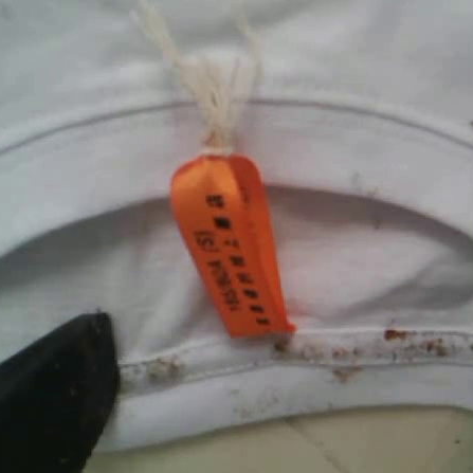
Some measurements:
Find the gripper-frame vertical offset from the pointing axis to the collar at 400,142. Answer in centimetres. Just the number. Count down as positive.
-4.6
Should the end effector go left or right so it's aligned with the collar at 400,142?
right
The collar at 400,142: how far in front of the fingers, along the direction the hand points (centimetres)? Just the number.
1.2
